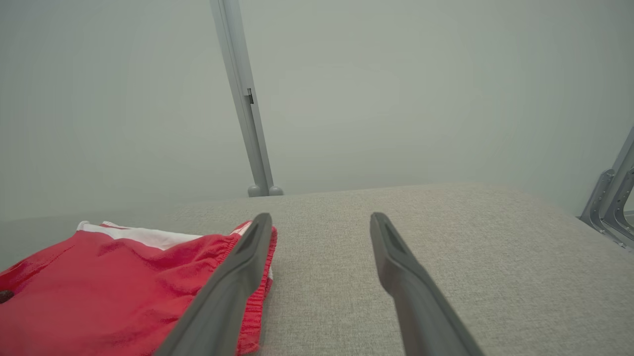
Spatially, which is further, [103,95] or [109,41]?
[103,95]

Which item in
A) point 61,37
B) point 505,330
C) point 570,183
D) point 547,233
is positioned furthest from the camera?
point 570,183

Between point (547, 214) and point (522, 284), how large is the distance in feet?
0.524

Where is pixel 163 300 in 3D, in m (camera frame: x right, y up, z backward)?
(-0.134, -0.090, -0.211)

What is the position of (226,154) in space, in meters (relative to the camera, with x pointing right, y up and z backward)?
(-0.251, 0.122, -0.680)

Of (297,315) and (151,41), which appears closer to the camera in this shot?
(297,315)

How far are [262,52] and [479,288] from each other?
586mm

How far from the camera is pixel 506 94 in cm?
57.2

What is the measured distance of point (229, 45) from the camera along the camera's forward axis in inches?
21.54

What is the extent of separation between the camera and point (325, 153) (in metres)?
0.659

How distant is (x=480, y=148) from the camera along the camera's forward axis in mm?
641

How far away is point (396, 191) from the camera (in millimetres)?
381

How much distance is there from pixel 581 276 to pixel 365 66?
0.521 m

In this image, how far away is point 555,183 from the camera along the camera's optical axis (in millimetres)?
684

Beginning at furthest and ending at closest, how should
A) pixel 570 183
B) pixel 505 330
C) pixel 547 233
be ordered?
pixel 570 183 → pixel 547 233 → pixel 505 330

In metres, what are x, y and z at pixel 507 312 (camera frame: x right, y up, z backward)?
(0.147, -0.089, -0.183)

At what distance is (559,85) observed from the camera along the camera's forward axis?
0.557 metres

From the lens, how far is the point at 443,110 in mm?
594

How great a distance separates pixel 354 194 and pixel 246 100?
1.327ft

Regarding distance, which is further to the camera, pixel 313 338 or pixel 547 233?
pixel 547 233

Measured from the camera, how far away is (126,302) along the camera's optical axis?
0.689 feet

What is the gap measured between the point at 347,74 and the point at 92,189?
82.4 centimetres

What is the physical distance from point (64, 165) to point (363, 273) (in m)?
0.936
